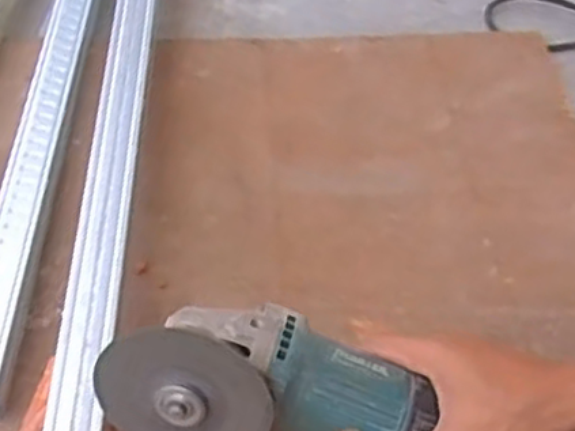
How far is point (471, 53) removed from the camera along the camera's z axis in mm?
942

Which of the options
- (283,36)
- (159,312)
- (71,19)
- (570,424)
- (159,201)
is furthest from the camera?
(283,36)

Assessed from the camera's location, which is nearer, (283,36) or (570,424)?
(570,424)

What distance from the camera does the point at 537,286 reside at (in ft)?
2.349

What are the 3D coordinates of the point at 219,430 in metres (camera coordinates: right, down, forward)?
(-0.038, 0.120, 0.493)

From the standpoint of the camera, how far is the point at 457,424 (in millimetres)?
478

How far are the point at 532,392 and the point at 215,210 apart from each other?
35.7 cm

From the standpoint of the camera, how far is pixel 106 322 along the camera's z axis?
1.859ft

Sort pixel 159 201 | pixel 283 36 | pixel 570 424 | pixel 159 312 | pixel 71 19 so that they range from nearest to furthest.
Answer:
pixel 570 424 < pixel 159 312 < pixel 159 201 < pixel 71 19 < pixel 283 36

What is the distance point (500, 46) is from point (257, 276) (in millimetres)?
411

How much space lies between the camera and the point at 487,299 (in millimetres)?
707

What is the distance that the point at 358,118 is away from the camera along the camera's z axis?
84.9 cm

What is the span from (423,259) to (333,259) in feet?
0.241

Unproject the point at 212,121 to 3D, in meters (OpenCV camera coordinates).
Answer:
(-0.070, -0.088, 0.832)

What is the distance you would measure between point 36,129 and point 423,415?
428mm

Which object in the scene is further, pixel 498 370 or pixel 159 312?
pixel 159 312

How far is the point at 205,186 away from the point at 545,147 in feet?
1.051

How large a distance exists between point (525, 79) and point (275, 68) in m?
0.253

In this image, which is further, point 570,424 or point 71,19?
point 71,19

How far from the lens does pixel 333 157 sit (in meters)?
0.811

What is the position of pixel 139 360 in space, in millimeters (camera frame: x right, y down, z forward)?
(-80, 79, 475)

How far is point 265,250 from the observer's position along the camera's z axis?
28.84 inches

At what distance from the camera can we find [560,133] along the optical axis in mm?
856
